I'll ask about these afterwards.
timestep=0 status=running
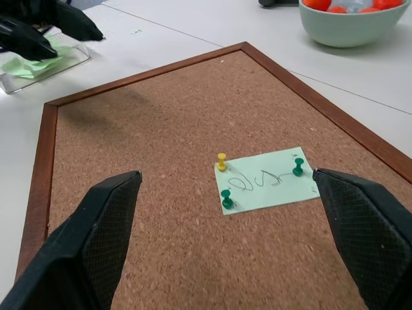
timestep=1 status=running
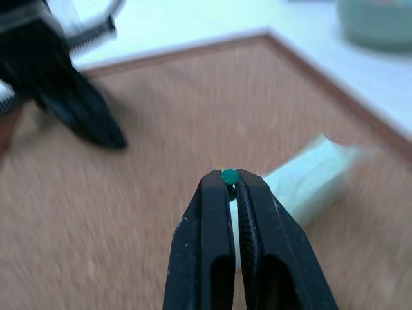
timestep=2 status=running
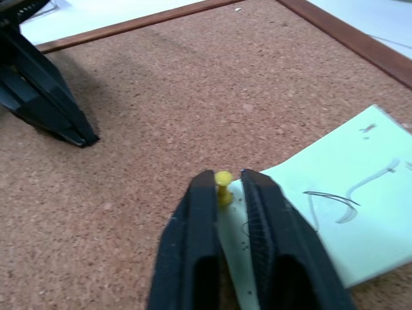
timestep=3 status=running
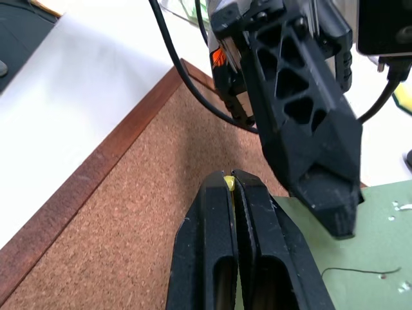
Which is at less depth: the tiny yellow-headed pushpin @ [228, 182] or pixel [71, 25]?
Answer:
tiny yellow-headed pushpin @ [228, 182]
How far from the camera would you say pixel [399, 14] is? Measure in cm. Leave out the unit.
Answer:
10.1
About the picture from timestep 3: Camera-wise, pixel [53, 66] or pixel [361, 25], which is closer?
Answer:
pixel [361, 25]
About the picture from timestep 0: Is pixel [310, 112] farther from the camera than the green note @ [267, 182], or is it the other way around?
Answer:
pixel [310, 112]
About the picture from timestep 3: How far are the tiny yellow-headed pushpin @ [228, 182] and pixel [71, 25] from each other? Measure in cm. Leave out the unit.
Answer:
25.4
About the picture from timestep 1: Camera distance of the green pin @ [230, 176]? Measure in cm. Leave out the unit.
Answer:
9.3
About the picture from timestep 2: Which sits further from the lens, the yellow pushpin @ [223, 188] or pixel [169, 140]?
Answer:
pixel [169, 140]
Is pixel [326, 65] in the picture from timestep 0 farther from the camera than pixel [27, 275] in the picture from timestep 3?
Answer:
Yes.
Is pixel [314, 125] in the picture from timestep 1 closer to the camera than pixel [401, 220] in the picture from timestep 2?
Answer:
No.
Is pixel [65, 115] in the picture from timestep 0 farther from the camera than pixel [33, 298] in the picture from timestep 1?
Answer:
Yes.
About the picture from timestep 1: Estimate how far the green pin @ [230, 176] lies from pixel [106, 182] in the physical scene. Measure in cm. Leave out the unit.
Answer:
10.4
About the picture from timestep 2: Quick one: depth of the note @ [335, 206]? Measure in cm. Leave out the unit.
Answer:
9.8
